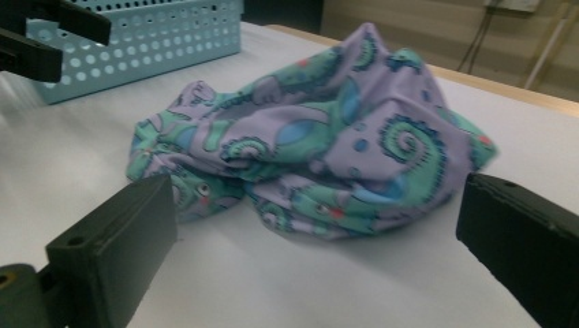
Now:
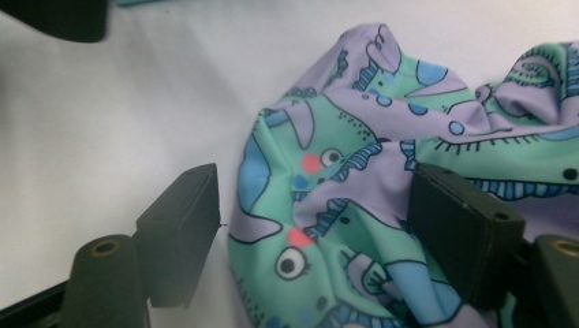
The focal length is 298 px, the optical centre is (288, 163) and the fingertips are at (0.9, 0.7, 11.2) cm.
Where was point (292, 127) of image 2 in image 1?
[151, 124]
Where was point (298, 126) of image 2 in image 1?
[154, 123]
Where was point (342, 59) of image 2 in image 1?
[179, 98]
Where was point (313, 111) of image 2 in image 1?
[161, 116]
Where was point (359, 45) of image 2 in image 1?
[188, 91]
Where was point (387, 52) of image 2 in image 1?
[205, 92]
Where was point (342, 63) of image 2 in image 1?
[180, 100]
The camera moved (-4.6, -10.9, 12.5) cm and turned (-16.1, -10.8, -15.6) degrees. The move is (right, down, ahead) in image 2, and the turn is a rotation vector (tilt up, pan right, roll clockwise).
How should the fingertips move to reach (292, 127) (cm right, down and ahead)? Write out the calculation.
Same point in image 1: (151, 124)
Lens distortion: small
With the camera's turn undone = (151, 124) rotated by (16.1, 10.8, 15.6) degrees = (232, 9)
Parallax in y = 9 - 127 = -118 px
Pixels from centre = 9 - 163 = -154 px
Depth = (focal length * move down - pixels from centre * move ahead) / parallax = (298 * (-10.9) - (-154) * 12.5) / (-118) = (-3248.2 - (-1925)) / (-118) = -1323.2 / (-118) = 11.2 cm
Right of the camera = (x - centre x) * depth / focal length = (292 - 288) * 11.2 / 298 = 0.2 cm
Down from the camera = (y - centre y) * depth / focal length = (127 - 163) * 11.2 / 298 = -1.4 cm
From the fingertips = (right, down, depth) - fingertips = (0.2, -1.4, 11.2) - (0.9, 0.7, 11.2) = (-0.7, -2.1, 0.0) cm
Between the fingers? no
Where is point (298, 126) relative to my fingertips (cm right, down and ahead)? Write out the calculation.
Same point in image 1: (154, 123)
Lens distortion: small
With the camera's turn undone = (154, 123) rotated by (16.1, 10.8, 15.6) degrees = (235, 9)
Parallax in y = 9 - 126 = -117 px
Pixels from centre = 9 - 163 = -154 px
Depth = (focal length * move down - pixels from centre * move ahead) / parallax = (298 * (-10.9) - (-154) * 12.5) / (-117) = (-3248.2 - (-1925)) / (-117) = -1323.2 / (-117) = 11.3 cm
Right of the camera = (x - centre x) * depth / focal length = (298 - 288) * 11.3 / 298 = 0.4 cm
Down from the camera = (y - centre y) * depth / focal length = (126 - 163) * 11.3 / 298 = -1.4 cm
From the fingertips = (right, down, depth) - fingertips = (0.4, -1.4, 11.3) - (0.9, 0.7, 11.2) = (-0.5, -2.1, 0.1) cm
Between the fingers? no
